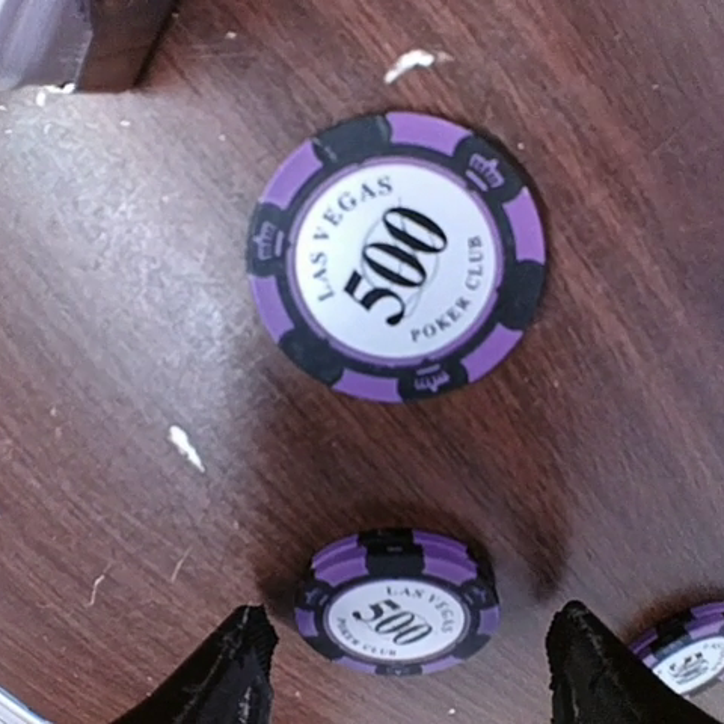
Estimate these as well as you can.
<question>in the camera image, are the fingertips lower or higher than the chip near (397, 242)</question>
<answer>lower</answer>
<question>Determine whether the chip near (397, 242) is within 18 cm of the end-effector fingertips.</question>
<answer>yes</answer>
